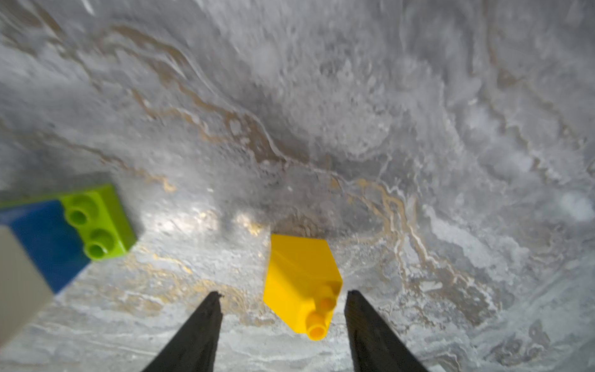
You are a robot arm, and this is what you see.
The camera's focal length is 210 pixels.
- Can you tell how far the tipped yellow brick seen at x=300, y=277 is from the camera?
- 9.3 cm.
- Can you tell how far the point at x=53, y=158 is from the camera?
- 8.8 cm.
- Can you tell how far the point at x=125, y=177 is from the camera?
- 9.5 cm.
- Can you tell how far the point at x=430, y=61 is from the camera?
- 9.7 cm.
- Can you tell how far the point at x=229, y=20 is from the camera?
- 8.0 cm.
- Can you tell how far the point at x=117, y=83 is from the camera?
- 8.2 cm.
